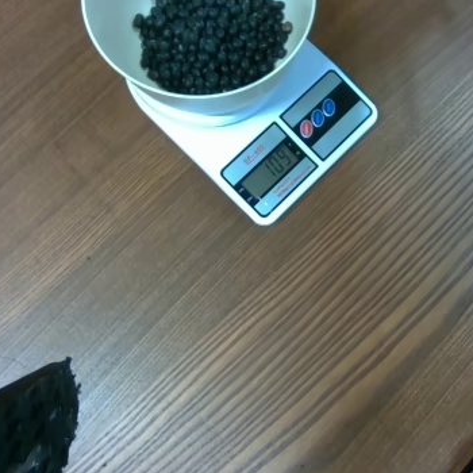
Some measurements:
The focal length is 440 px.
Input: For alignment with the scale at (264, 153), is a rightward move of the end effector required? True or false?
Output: False.
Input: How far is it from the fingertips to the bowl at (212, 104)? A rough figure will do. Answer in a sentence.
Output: It measures 260 millimeters.
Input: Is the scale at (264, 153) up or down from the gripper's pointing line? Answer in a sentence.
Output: Move the gripper down.
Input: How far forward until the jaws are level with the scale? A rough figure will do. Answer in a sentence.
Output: The scale is 297 millimeters ahead.
